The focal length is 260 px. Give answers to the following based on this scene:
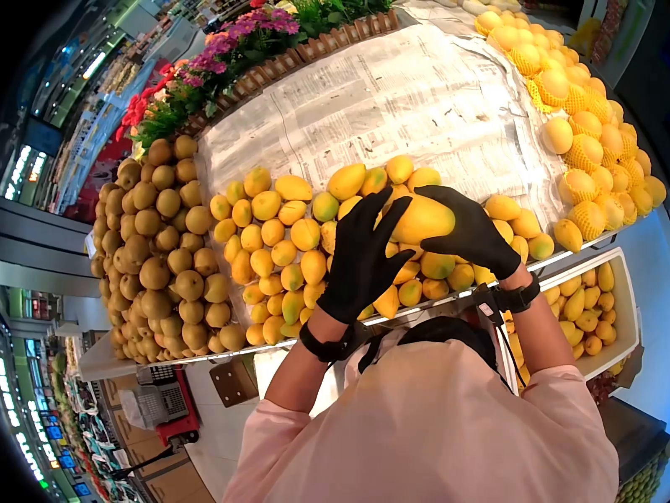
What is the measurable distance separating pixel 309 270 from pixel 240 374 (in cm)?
171.5

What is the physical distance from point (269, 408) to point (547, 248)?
63.5cm

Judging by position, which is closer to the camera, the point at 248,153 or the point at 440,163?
the point at 440,163

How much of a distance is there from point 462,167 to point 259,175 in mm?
500

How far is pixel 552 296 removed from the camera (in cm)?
57.5

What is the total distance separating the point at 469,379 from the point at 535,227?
1.355ft

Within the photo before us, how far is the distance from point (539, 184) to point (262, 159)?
0.761 metres

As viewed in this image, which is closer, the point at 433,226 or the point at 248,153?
the point at 433,226

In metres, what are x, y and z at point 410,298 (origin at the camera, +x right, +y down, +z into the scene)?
(0.161, 0.102, 0.535)

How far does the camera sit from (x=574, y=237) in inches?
16.10

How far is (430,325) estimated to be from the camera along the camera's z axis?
54.9cm

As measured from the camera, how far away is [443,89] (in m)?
0.525

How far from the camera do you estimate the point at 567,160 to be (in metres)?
0.451

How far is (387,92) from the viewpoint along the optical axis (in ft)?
1.847

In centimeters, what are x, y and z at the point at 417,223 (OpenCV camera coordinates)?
(10.7, -3.7, 32.6)

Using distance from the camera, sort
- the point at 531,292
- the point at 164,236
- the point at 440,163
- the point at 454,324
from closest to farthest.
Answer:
1. the point at 531,292
2. the point at 454,324
3. the point at 440,163
4. the point at 164,236

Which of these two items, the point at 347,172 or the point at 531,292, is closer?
the point at 531,292

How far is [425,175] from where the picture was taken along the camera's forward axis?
1.722 feet

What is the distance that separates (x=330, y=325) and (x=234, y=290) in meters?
0.507

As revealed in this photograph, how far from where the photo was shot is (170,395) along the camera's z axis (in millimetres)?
2025

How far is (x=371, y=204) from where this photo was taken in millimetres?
331

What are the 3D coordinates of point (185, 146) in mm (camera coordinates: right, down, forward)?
(-488, -336, 681)

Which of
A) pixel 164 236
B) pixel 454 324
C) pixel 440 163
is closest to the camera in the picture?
pixel 454 324
